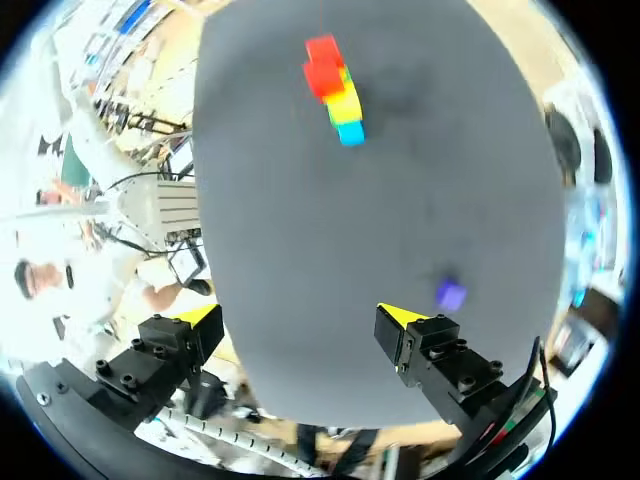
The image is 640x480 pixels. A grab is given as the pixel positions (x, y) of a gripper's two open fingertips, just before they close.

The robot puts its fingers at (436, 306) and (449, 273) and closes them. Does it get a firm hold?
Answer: Yes

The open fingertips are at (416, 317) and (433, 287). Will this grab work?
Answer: No

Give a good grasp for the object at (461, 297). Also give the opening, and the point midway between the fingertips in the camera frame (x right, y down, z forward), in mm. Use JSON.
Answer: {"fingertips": [[439, 309], [456, 272]], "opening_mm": 57, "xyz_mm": [195, 80, 232]}

